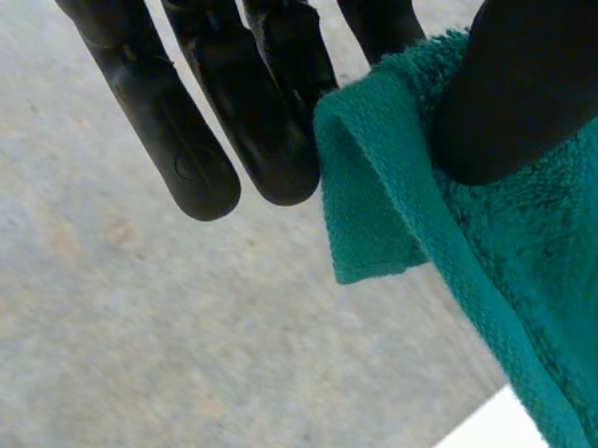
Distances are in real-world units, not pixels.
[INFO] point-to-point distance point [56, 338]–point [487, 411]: 48.5cm
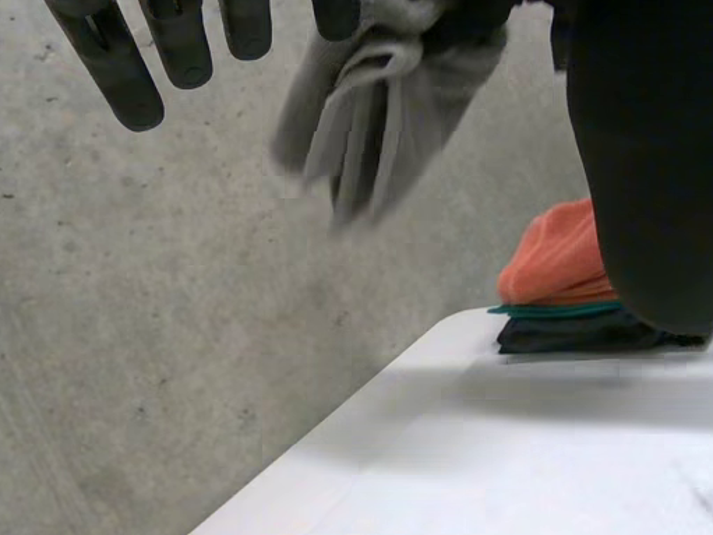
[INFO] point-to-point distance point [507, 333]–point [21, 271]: 55.2cm
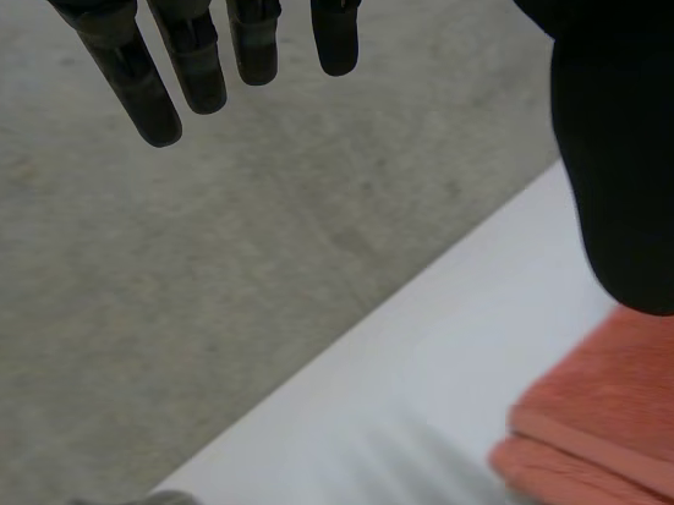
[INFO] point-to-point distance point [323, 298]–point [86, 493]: 38.4cm
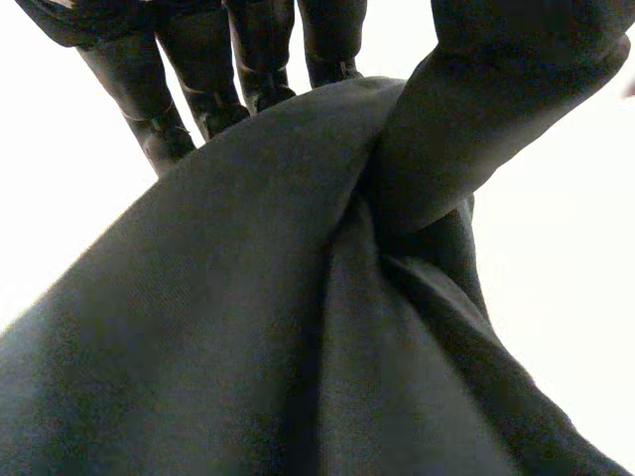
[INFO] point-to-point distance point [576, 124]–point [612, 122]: 18.2cm
